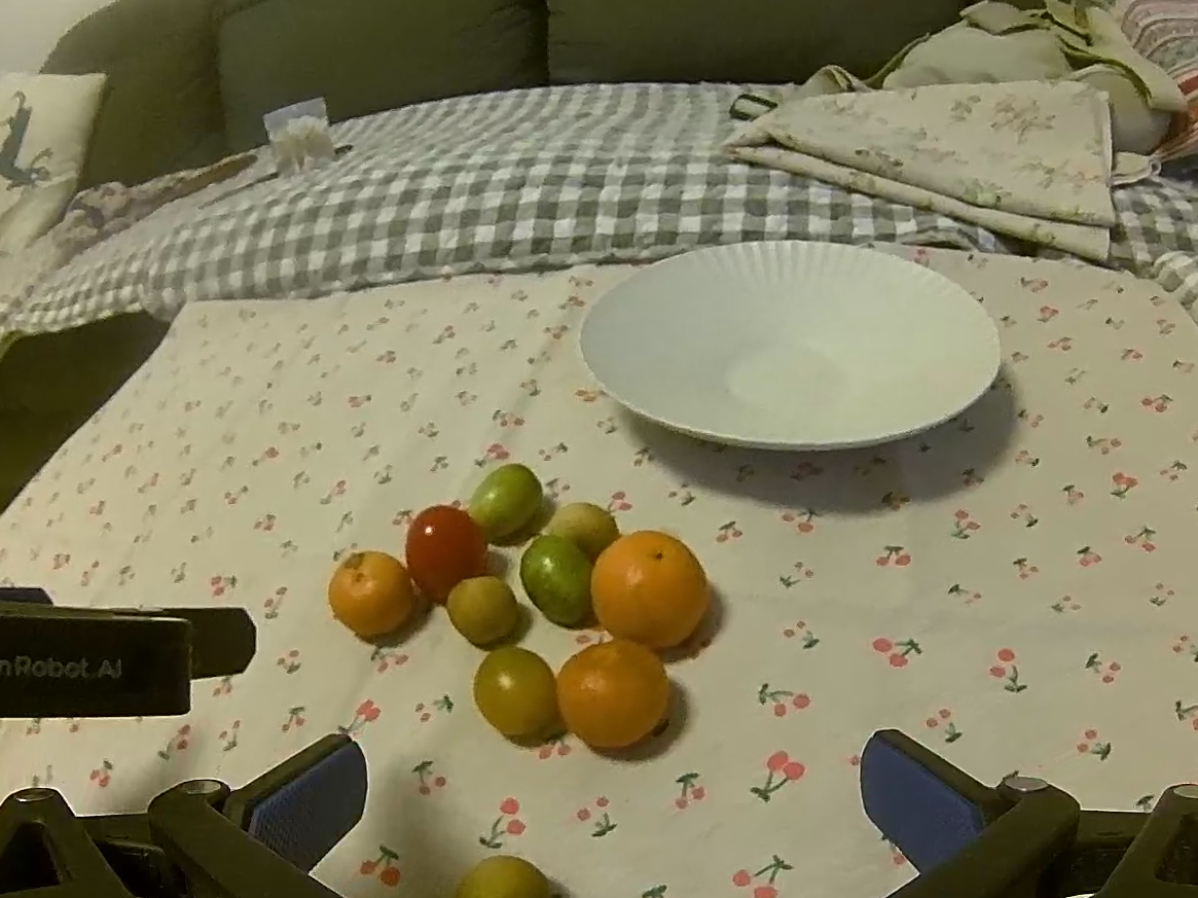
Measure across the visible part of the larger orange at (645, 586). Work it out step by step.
Real size ≈ 4.3 cm
Opposite edges: (592, 571), (707, 605)
Size in the image = sqrt((707 - 592)^2 + (605 - 571)^2) = 120 px
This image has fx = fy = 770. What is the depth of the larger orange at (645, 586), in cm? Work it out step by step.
Distance from the camera = focal length * real size / size in the image = 770 * 4.3 / 120 = 27.6 cm
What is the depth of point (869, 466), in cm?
33.8
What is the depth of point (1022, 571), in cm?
27.7
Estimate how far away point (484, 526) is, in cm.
33.0
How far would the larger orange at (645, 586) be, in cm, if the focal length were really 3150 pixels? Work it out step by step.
Distance from the camera = focal length * real size / size in the image = 3150 * 4.3 / 120 = 112.9 cm
